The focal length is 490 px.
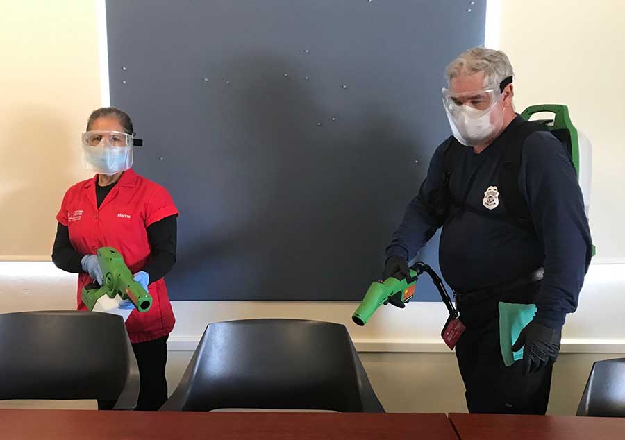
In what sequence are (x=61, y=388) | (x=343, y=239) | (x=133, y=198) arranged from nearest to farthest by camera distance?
(x=61, y=388), (x=133, y=198), (x=343, y=239)

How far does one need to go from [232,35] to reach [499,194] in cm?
125

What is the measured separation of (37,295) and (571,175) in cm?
214

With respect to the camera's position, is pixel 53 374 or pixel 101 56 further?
pixel 101 56

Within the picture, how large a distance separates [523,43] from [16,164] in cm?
217

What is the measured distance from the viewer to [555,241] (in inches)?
49.6

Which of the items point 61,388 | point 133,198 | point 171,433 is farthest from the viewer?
point 133,198

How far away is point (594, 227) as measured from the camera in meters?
2.05

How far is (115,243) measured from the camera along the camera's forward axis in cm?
171

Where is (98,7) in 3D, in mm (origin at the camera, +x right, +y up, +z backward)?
(-872, 867, -2006)

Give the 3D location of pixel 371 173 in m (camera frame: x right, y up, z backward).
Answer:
(0.25, 0.19, -2.06)

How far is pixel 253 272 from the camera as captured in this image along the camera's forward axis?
2.12 meters

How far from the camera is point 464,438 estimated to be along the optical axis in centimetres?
101

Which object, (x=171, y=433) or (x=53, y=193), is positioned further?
(x=53, y=193)

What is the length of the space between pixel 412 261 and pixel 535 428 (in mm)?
1087

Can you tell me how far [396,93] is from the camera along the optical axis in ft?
6.62

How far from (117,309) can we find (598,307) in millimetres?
1928

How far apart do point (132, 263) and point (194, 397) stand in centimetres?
56

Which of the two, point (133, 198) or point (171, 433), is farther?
point (133, 198)

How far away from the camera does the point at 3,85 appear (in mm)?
2062

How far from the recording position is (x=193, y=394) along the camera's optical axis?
1426 millimetres

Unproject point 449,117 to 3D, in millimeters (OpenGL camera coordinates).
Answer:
(418, 312, -1500)

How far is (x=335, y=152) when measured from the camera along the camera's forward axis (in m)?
2.05
